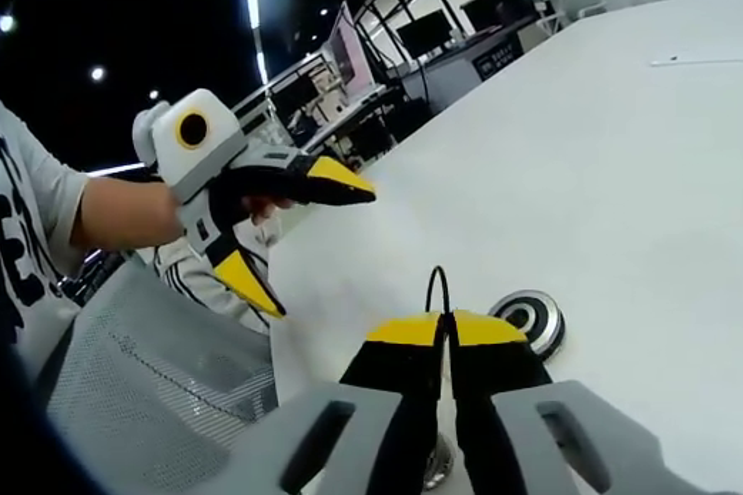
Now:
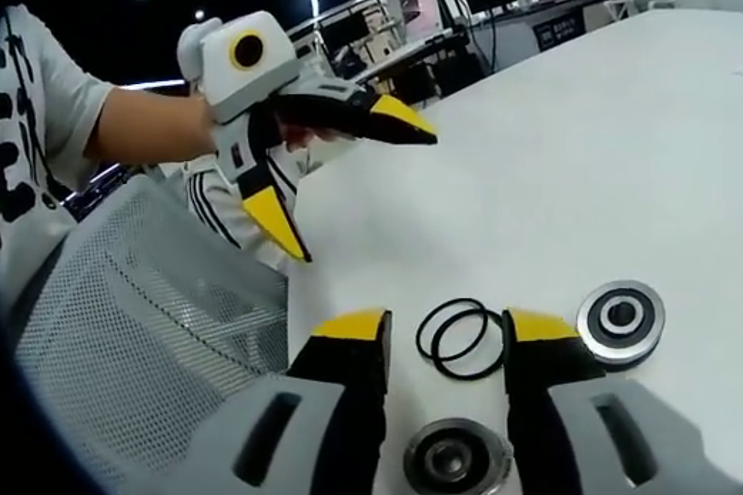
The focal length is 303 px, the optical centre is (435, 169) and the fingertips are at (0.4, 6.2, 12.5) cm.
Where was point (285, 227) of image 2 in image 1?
[259, 289]
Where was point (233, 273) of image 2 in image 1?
[227, 342]
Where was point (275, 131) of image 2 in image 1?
[239, 205]
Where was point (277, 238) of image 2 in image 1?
[252, 300]
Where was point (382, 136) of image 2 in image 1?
[324, 199]
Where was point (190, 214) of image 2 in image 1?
[177, 295]
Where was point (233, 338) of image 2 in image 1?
[238, 405]
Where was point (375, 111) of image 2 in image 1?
[312, 176]
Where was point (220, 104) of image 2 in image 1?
[178, 185]
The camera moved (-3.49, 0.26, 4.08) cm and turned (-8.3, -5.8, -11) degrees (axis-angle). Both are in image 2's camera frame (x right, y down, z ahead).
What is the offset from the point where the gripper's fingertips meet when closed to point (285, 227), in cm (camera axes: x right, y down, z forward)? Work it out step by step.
Same point in image 1: (259, 289)
Lens distortion: too large to triangulate
Depth: about 13.8 cm
Right of the camera: about -7.6 cm
Down from the camera: about 2.9 cm
From the fingertips = (right, down, depth) - fingertips = (-7.6, 2.9, 13.8) - (0.4, 6.2, 12.5) = (-8.0, -3.3, 1.3) cm
Would closing now pinch that exact spot? no
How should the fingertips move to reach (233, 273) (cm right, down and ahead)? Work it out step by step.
Same point in image 1: (227, 342)
Lens distortion: too large to triangulate
Depth: about 21.5 cm
Right of the camera: about -18.1 cm
Down from the camera: about 9.2 cm
From the fingertips = (right, down, depth) - fingertips = (-18.1, 9.2, 21.5) - (0.4, 6.2, 12.5) = (-18.5, 3.0, 9.0) cm
Would closing now pinch that exact spot? no
